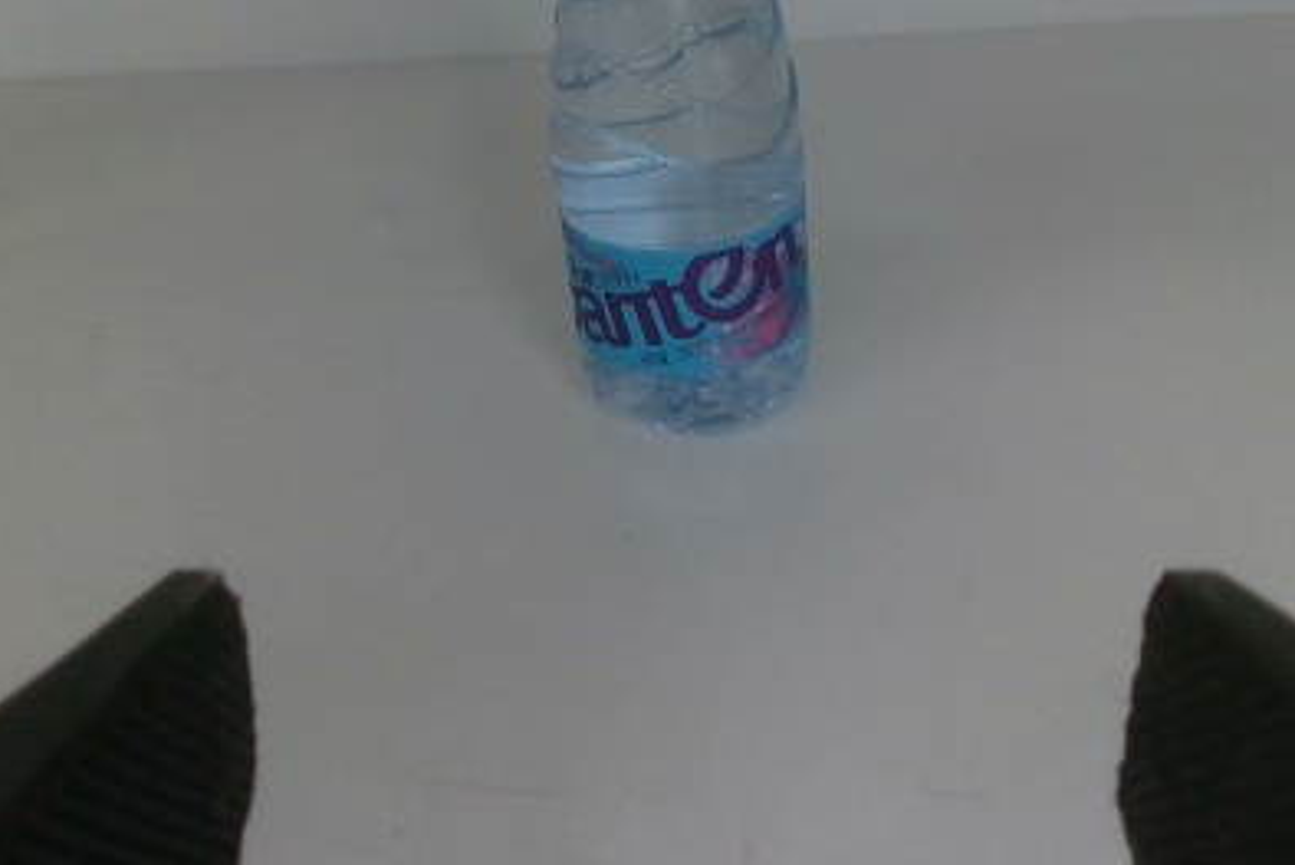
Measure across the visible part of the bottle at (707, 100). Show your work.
Actual span ≈ 6.1 cm
Edges: (551, 116), (797, 92)
Span in the image = √((797 − 551)² + (116 − 92)²) = 247 px
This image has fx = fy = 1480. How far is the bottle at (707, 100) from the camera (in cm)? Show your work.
Distance from the camera = focal length × actual span / span in the image = 1480 × 6.1 / 247 = 36.6 cm
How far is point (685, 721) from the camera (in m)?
0.323
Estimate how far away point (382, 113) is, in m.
0.619
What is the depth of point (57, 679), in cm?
9.6
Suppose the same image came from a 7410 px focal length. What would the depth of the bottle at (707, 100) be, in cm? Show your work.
Distance from the camera = focal length × actual span / span in the image = 7410 × 6.1 / 247 = 183.0 cm
